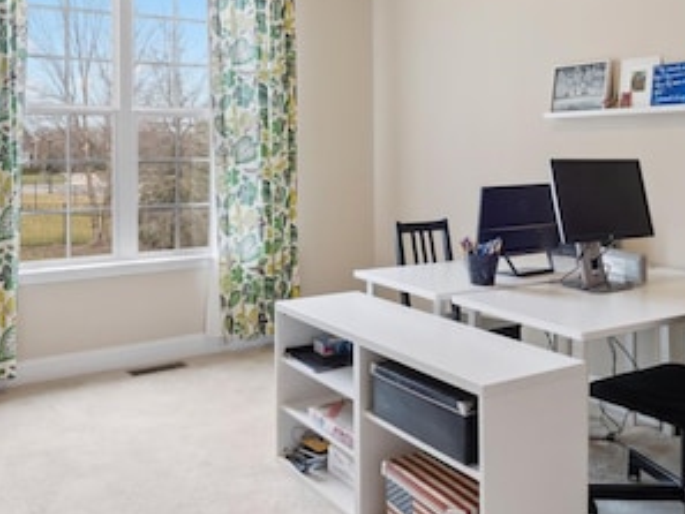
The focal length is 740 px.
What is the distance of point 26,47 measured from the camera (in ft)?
12.4

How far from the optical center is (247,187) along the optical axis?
4484mm

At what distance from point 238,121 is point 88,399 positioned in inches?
68.8

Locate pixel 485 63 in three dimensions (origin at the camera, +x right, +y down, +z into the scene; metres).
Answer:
(0.83, -1.13, 4.15)

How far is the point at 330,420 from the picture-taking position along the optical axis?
2808 millimetres

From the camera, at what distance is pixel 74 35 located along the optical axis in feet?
13.3

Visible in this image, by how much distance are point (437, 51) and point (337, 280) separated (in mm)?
1668

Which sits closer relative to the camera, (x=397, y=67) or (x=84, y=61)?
(x=84, y=61)

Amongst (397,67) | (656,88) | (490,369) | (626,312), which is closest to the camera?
(490,369)

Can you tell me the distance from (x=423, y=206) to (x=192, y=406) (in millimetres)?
1933

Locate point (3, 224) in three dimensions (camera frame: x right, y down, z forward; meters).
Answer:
(-1.73, -0.18, 3.77)

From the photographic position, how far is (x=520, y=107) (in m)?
3.97

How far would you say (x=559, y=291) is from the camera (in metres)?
2.87

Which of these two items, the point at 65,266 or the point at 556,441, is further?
the point at 65,266

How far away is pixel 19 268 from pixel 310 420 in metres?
2.00

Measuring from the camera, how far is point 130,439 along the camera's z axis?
11.0ft

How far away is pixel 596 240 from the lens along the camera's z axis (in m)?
2.87

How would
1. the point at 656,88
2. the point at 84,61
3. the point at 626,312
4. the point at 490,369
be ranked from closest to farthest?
the point at 490,369 < the point at 626,312 < the point at 656,88 < the point at 84,61

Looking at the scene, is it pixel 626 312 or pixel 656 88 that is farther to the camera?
pixel 656 88

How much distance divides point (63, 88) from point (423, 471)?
2.94 metres

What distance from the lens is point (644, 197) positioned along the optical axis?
10.2ft

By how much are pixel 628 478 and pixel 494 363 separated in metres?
1.07

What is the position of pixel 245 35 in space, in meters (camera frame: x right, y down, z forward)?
(-0.60, -1.36, 4.37)
